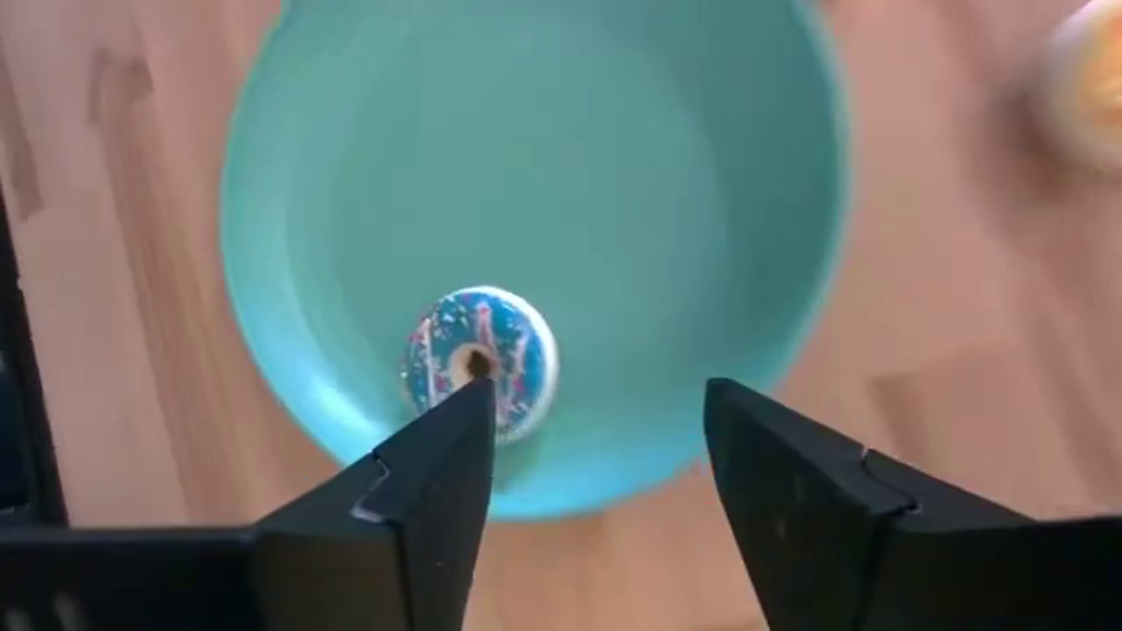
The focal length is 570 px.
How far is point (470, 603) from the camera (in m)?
0.198
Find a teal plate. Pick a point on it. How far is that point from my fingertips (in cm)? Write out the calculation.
Where the fingertips would meet: pixel (613, 414), depth ≈ 10.9 cm
Teal plate: pixel (574, 151), depth ≈ 18.7 cm
Ahead = object depth - fingertip depth = 18.7 - 10.9 = 7.8 cm
Right of the fingertips ≈ -0.5 cm
Down from the fingertips ≈ -7.3 cm
Total distance = √(ahead² + right² + down²) = √(7.8² + (-0.5)² + (-7.3)²) = 10.7 cm
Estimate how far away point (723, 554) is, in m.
0.176
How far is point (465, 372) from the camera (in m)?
0.180
